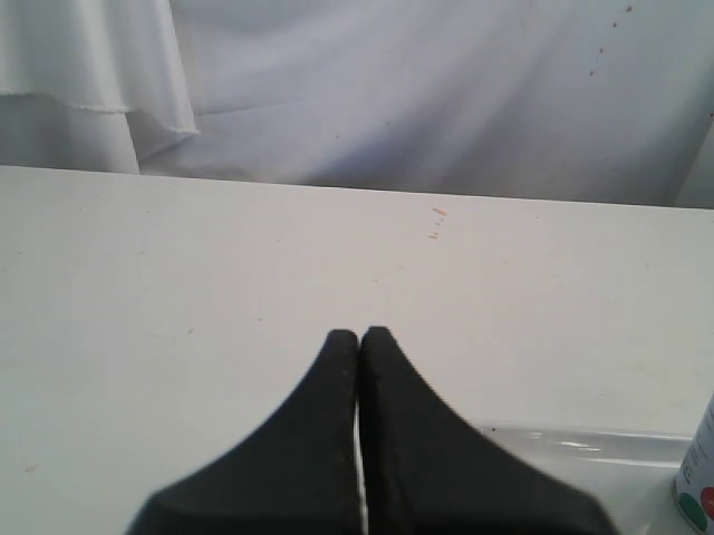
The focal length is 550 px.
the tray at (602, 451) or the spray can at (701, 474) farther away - The tray.
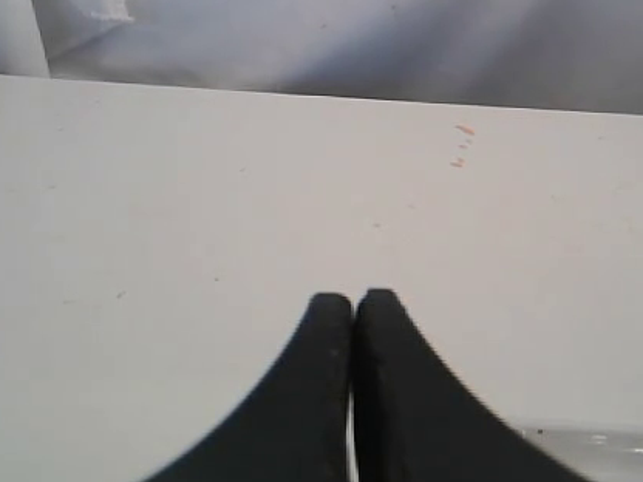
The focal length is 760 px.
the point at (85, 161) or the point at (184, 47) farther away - The point at (184, 47).
